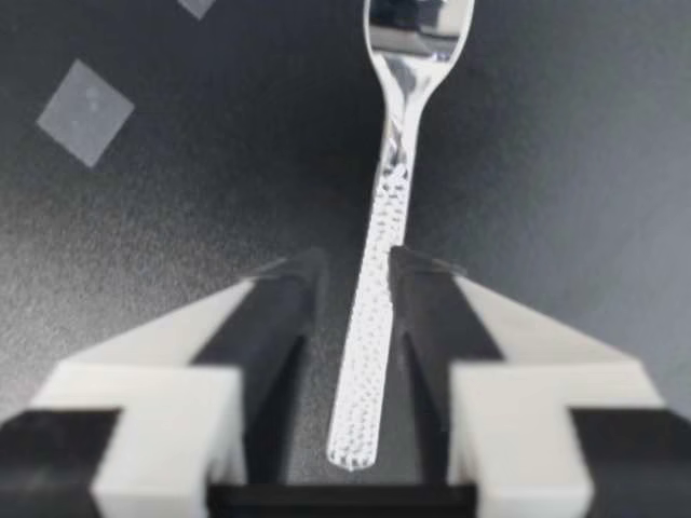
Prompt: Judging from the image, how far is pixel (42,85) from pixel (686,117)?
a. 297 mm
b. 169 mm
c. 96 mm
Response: b. 169 mm

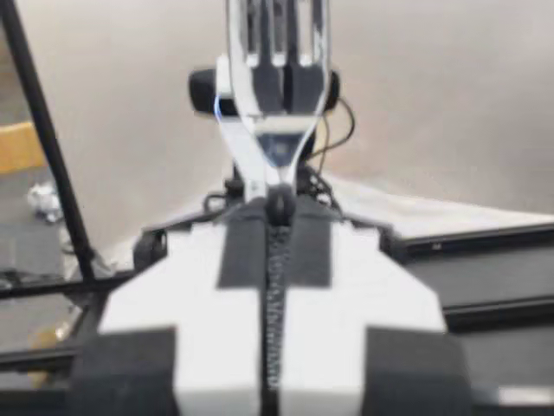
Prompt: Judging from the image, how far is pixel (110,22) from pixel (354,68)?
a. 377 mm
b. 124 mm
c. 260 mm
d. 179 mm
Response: a. 377 mm

